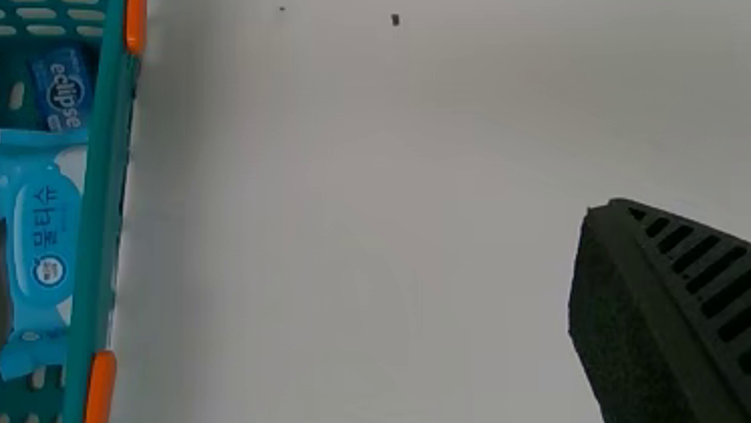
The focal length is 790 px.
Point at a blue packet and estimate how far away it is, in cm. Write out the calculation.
Location: (37, 168)
Endpoints: (36, 131), (36, 367)
Apparent size = 367 - 131 = 236 px
Physical size ≈ 14.1 cm
Depth = focal length * physical size / apparent size = 790 * 14.1 / 236 = 47.2 cm
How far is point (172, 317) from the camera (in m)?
0.35
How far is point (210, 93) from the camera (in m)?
0.39
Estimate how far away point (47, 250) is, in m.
0.44
